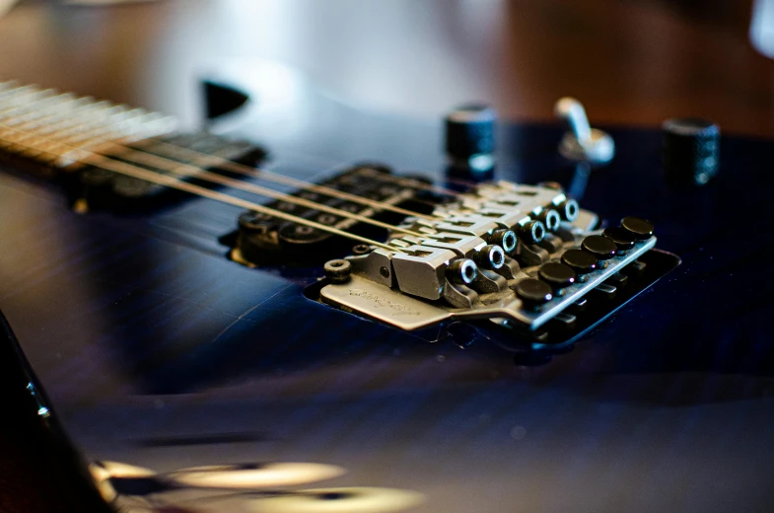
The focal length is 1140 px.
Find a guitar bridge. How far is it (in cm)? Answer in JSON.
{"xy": [501, 267], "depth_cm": 26.5}
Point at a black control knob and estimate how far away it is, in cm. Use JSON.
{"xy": [690, 150], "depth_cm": 32.8}
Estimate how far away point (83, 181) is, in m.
0.332
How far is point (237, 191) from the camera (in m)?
0.329
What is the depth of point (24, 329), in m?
0.269
